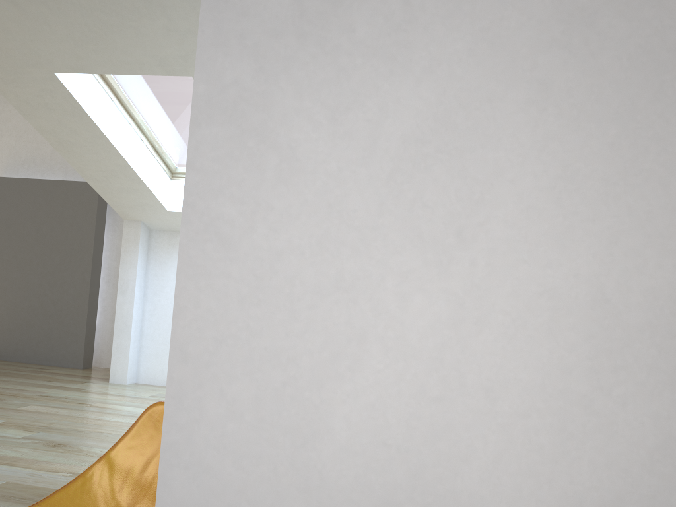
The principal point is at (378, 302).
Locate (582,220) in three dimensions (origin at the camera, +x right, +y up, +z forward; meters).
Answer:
(0.09, 0.04, 0.25)

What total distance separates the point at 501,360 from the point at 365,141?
12cm

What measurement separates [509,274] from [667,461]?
0.34 feet

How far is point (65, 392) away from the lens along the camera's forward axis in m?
5.39

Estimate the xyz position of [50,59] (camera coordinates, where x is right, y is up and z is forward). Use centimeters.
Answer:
(-226, 168, 404)

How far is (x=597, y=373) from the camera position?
251 mm

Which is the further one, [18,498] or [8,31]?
[8,31]

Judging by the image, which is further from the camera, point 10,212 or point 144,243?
point 10,212

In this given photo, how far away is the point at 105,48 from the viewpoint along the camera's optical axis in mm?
3874

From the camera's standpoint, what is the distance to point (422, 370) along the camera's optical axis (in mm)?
263

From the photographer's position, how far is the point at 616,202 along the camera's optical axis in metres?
0.25

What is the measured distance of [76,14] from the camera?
363 cm

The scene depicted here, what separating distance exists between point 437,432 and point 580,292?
0.09m

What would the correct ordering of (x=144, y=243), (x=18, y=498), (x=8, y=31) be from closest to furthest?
1. (x=18, y=498)
2. (x=8, y=31)
3. (x=144, y=243)

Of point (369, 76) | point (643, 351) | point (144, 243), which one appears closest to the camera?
point (643, 351)

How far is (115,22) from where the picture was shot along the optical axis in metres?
3.66

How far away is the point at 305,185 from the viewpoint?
0.90 feet

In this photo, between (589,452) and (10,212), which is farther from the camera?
(10,212)

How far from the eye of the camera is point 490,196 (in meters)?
0.26

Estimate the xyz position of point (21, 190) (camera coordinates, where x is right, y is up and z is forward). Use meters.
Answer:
(-4.36, 1.36, 7.15)

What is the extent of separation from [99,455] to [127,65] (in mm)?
2575

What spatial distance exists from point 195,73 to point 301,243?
10 cm

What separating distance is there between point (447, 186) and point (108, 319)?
25.5 feet
